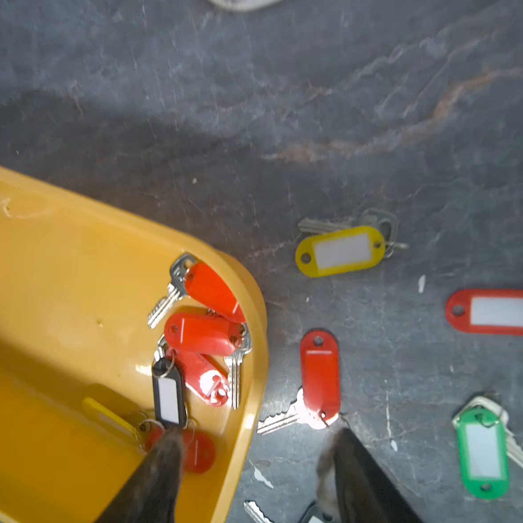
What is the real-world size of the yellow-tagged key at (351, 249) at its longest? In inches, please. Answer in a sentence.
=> In the real world, the longest dimension of the yellow-tagged key at (351, 249) is about 1.9 inches.
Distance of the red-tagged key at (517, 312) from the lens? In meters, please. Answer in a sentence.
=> Along the camera's viewing axis, the red-tagged key at (517, 312) is 0.153 meters out.
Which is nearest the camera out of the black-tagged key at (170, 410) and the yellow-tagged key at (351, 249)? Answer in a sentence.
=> Comparing the black-tagged key at (170, 410) and the yellow-tagged key at (351, 249), the smaller distance from the camera belongs to the yellow-tagged key.
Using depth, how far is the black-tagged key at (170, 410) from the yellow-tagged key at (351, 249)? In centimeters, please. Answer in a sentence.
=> The real-world distance between the black-tagged key at (170, 410) and the yellow-tagged key at (351, 249) is approximately 14.8 centimeters.
